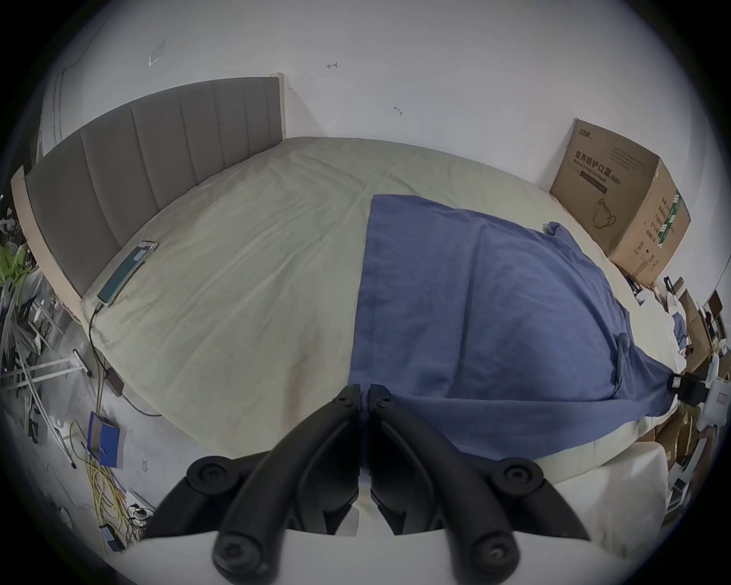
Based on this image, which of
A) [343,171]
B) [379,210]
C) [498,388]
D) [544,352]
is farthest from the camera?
[343,171]

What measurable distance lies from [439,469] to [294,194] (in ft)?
1.596

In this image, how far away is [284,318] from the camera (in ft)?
0.727

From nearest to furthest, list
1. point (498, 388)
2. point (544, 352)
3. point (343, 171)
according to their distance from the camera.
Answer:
point (498, 388)
point (544, 352)
point (343, 171)

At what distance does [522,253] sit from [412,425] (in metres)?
0.424

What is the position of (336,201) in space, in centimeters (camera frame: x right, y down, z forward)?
(-5.7, -18.0, 39.7)

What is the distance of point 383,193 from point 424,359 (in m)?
0.369

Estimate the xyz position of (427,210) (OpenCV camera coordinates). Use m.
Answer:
(0.118, -0.158, 0.383)

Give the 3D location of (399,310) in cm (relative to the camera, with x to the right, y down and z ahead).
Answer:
(3.7, 1.9, 23.3)

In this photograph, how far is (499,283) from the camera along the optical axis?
284 millimetres

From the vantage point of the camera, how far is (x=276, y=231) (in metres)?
0.322

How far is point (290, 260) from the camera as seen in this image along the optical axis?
0.280 meters

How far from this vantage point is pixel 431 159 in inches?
27.82

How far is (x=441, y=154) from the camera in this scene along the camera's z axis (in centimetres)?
80.9

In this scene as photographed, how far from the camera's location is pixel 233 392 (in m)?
0.163

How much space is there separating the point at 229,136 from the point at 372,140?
64.1cm

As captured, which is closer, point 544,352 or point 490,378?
point 490,378

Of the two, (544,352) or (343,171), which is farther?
(343,171)

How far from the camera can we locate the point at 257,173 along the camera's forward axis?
1.699 ft

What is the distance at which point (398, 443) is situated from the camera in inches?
2.59

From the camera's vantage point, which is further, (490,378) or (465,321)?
(465,321)

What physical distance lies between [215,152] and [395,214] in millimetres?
685

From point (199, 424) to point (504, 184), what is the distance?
102.7 centimetres
